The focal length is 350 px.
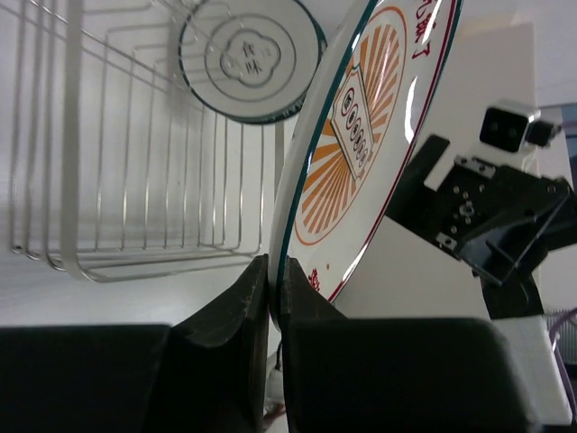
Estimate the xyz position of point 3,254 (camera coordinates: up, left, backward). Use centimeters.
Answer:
(-2.9, 22.2, -26.9)

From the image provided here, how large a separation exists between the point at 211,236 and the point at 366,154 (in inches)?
14.05

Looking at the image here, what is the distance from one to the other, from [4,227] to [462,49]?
1066mm

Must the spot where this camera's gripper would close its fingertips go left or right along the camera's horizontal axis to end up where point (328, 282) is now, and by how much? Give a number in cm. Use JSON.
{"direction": "right", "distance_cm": 3.1}

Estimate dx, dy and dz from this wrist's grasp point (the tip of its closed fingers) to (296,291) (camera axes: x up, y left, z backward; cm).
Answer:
(-0.2, -0.8, 5.1)

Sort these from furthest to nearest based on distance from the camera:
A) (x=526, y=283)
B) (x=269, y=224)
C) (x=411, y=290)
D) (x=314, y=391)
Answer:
(x=411, y=290) > (x=269, y=224) > (x=526, y=283) > (x=314, y=391)

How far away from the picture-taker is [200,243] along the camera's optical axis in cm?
49.7

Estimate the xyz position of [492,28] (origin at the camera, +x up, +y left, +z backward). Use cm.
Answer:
(49.3, -52.6, -91.5)

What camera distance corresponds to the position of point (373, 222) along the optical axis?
0.832ft

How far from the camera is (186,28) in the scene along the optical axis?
1.486 feet

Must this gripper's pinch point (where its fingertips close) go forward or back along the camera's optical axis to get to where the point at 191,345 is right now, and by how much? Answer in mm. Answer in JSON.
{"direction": "back", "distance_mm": 107}

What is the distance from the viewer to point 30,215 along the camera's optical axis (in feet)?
0.941

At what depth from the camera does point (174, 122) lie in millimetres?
449

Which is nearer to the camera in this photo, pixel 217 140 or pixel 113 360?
pixel 113 360

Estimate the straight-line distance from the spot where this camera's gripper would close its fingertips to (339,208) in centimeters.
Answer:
8.0

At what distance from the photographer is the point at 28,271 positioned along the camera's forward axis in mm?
285

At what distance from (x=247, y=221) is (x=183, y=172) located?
180mm

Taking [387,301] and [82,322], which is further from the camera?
[387,301]

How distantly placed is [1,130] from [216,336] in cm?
30.6

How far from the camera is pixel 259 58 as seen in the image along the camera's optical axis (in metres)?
0.454

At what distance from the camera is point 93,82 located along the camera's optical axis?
343mm

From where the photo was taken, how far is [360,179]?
21.9 cm

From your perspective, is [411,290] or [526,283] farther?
[411,290]

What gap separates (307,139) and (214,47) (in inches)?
15.85

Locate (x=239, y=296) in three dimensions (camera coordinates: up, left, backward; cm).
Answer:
(-2.1, 1.4, -9.5)

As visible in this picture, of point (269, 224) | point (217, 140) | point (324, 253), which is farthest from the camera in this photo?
point (269, 224)

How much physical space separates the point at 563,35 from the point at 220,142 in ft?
3.180
